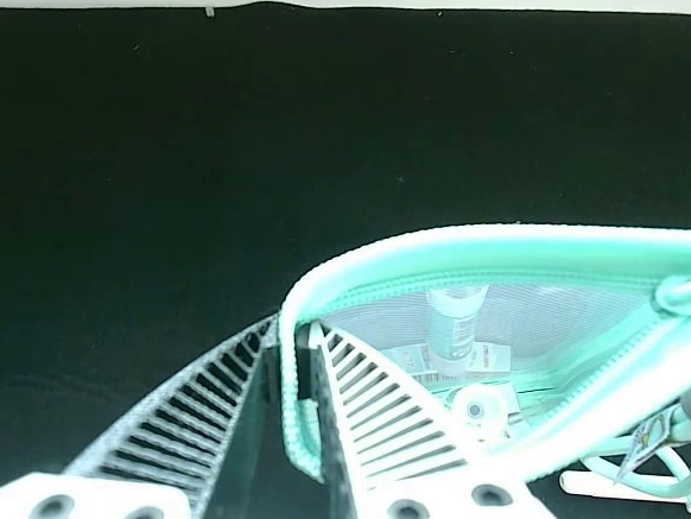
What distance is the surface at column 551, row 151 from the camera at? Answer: 32.4 cm
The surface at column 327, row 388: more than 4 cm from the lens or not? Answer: yes
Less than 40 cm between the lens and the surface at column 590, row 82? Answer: yes
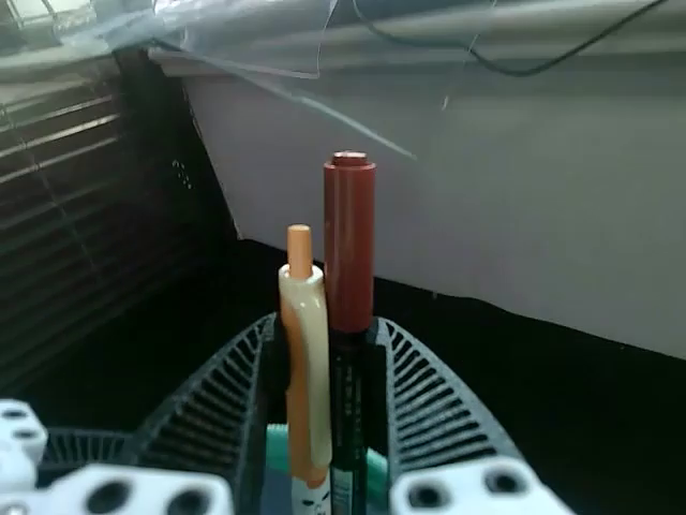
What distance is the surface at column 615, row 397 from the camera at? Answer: 38.5 cm
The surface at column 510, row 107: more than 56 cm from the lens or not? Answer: no
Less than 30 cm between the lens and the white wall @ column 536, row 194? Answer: no
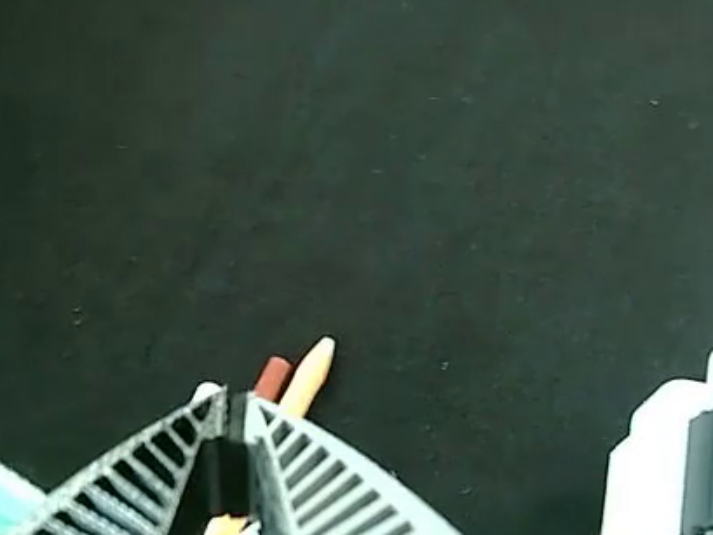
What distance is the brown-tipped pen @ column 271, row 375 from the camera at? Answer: 31.8 cm
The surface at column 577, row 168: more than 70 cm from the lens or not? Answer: no
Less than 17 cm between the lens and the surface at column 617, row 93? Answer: no
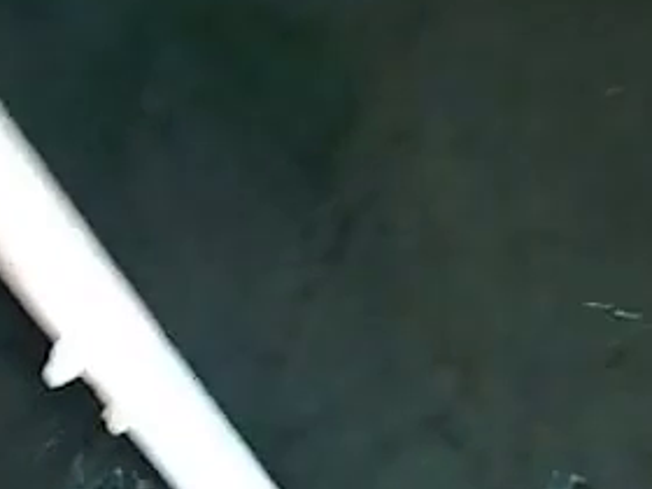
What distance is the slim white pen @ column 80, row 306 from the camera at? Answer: 17.4 cm
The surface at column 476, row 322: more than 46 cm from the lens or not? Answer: no
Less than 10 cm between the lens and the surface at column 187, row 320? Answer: no
